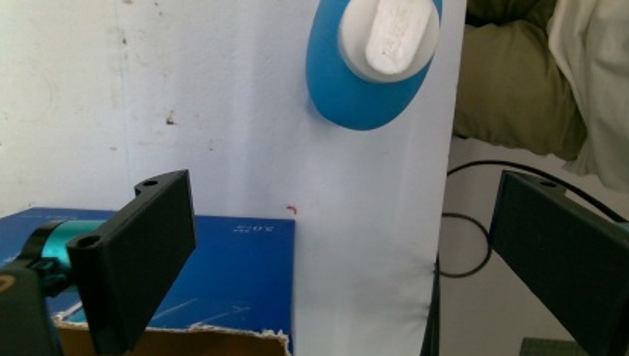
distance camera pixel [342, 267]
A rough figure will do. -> 33 cm
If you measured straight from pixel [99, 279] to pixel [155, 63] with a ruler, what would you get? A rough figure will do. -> 27 cm
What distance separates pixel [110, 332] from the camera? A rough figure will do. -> 7 cm
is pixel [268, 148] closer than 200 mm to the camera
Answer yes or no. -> no
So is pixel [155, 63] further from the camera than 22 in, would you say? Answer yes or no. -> no
